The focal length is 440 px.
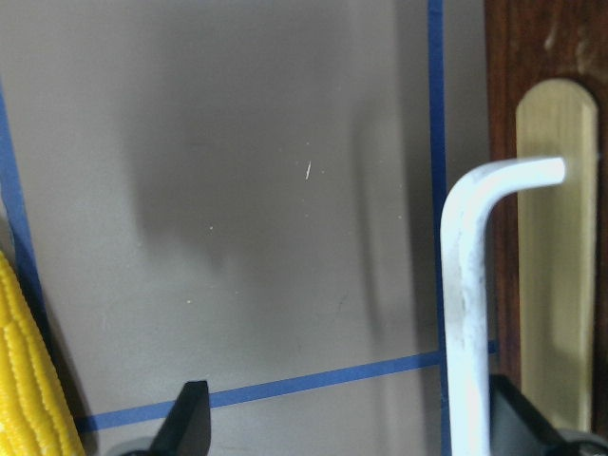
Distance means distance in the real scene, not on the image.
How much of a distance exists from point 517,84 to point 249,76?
139mm

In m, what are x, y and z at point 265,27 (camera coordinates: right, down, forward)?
(-0.023, -0.112, 0.244)

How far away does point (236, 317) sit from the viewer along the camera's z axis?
0.876ft

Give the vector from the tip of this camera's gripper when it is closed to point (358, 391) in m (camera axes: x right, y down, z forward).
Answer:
(0.022, 0.050, 0.133)

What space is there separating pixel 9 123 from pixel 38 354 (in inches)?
4.73

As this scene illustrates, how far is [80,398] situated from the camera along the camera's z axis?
0.255 metres

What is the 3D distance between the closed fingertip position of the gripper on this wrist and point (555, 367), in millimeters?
78

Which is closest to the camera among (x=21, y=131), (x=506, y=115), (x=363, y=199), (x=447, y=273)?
(x=447, y=273)

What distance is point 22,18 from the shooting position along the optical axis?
218 millimetres

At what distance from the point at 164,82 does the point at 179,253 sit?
0.094 metres

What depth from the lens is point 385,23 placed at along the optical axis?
0.845 feet

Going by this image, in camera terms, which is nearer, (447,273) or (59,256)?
(447,273)

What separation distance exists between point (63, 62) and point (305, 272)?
17.3cm

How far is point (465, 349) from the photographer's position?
14.3 cm

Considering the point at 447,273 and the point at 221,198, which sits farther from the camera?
the point at 221,198

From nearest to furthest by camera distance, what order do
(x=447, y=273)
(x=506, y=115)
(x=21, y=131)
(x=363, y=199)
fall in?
(x=447, y=273)
(x=506, y=115)
(x=21, y=131)
(x=363, y=199)

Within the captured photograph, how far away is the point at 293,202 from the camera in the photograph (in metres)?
0.263

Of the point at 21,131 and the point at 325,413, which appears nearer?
the point at 21,131

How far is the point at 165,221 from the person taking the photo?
249 mm

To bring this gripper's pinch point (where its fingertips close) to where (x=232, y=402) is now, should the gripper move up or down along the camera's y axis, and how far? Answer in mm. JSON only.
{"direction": "down", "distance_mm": 50}

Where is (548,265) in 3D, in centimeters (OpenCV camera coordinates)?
(8.7, 1.3, 15.7)

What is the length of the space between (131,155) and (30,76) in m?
0.061

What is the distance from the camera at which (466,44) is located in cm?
27.0

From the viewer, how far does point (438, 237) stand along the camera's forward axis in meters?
0.288

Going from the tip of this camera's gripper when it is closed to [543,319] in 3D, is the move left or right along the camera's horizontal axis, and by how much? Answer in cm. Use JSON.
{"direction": "right", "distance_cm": 7.5}

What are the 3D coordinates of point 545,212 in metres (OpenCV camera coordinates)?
(0.085, -0.006, 0.156)

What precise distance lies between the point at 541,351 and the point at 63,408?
236 millimetres
